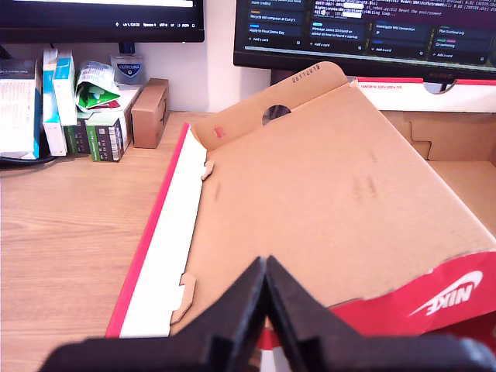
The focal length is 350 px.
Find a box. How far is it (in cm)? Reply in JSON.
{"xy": [76, 136], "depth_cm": 43.0}
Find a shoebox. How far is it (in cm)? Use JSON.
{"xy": [383, 230], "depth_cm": 20.6}
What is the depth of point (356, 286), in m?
0.185
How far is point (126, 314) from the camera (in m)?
0.202
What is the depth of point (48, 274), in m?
0.279
